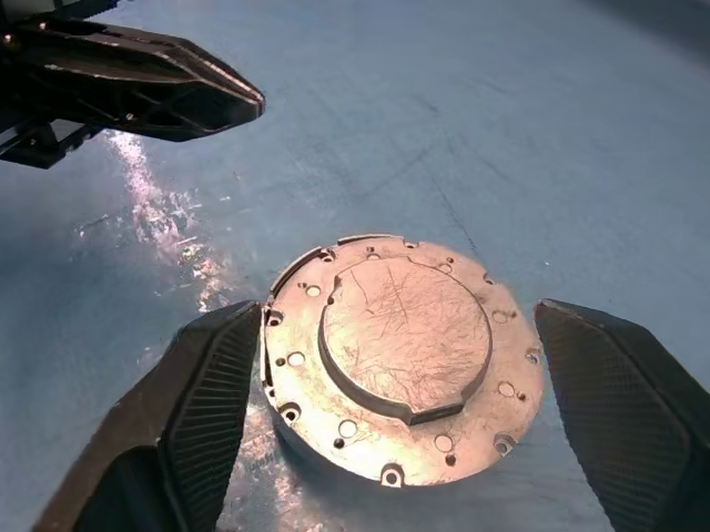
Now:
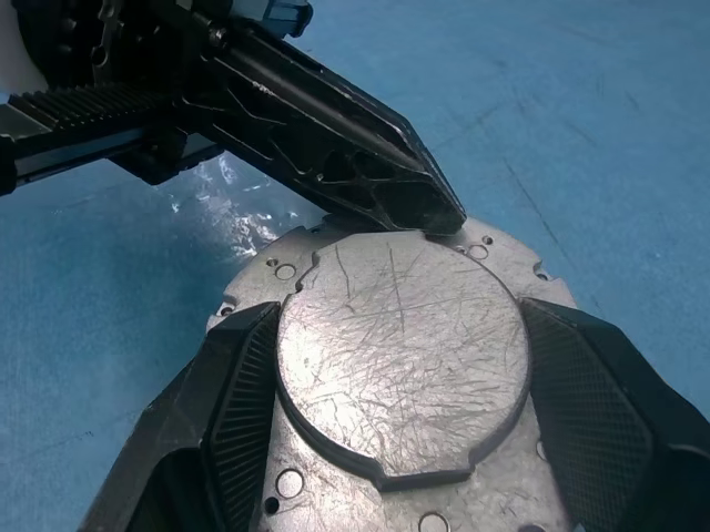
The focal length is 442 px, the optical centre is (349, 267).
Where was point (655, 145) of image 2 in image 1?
[546, 179]
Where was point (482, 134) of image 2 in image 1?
[421, 168]
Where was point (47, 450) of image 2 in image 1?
hidden
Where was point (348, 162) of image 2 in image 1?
moved
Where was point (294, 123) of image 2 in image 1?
moved
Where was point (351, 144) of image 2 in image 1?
moved
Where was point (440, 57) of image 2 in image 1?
[386, 101]
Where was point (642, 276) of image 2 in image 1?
[537, 278]
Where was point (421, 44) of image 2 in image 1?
[369, 90]
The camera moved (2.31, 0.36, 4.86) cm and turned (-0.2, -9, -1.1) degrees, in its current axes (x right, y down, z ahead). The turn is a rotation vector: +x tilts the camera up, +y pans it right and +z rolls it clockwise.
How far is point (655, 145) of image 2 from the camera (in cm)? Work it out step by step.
Same point in image 1: (546, 179)
Lens distortion: small
With the camera's turn undone = (546, 179) rotated by (0.2, 9, 1.1) degrees = (638, 174)
Parallax in y = 174 − 145 = 29 px
Pixels from centre = 174 − 267 = -93 px
Depth = (focal length × move down − pixels from centre × move ahead) / parallax = (442 × 0.36 − (-93) × 4.86) / 29 = (159.12 − (-451.98)) / 29 = 611.1 / 29 = 21.1 cm
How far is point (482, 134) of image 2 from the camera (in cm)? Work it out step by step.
Same point in image 1: (421, 168)
Lens distortion: small
With the camera's turn undone = (421, 168) rotated by (0.2, 9, 1.1) degrees = (497, 165)
Parallax in y = 165 − 134 = 31 px
Pixels from centre = 165 − 267 = -102 px
Depth = (focal length × move down − pixels from centre × move ahead) / parallax = (442 × 0.36 − (-102) × 4.86) / 31 = (159.12 − (-495.72)) / 31 = 654.84 / 31 = 21.1 cm
